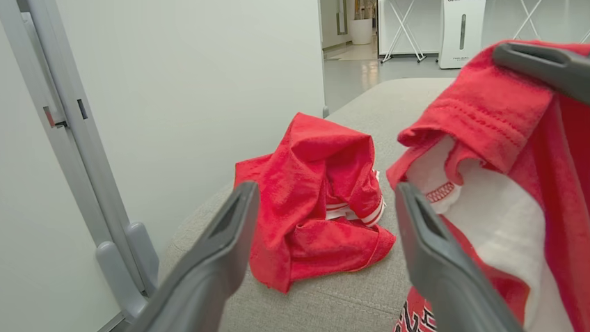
From the lens, the point at column 74, row 7 is about 588 millimetres away.
The point at column 463, row 156 sits 142 millimetres from the camera.
The range from the camera to the point at column 385, row 104 is 860 millimetres.
The Euclidean distance from the point at column 163, row 223 to the point at column 385, row 104 measures 603 millimetres.
